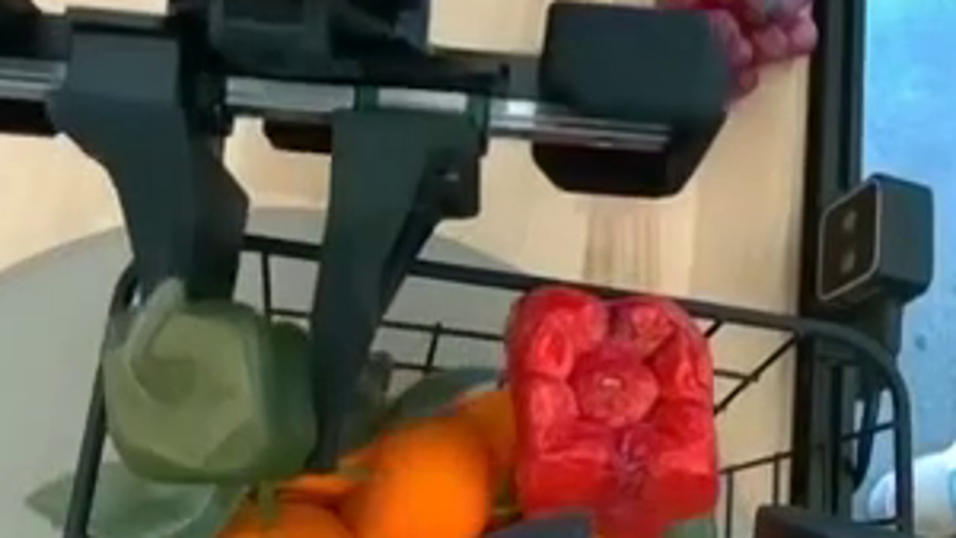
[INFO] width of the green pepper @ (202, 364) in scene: 4.4 cm
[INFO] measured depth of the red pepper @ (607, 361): 27.7 cm
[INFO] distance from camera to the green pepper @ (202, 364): 22.8 cm
